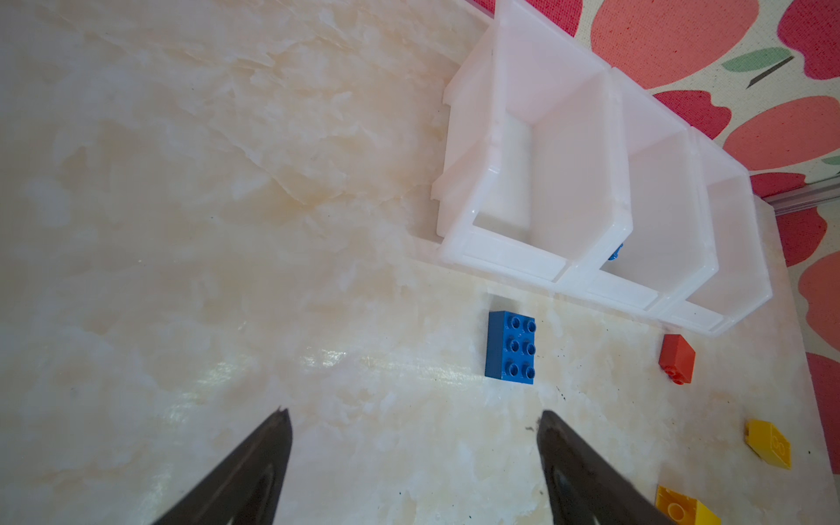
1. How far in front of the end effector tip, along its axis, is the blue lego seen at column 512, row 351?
Around 10.5 cm.
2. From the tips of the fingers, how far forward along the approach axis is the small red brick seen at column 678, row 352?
Around 17.9 cm.
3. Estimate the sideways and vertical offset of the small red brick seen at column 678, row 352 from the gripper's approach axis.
Right: 29.4 cm / down: 14.6 cm.
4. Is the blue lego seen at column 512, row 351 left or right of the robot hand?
Right.
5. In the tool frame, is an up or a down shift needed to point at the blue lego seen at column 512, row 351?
Down.
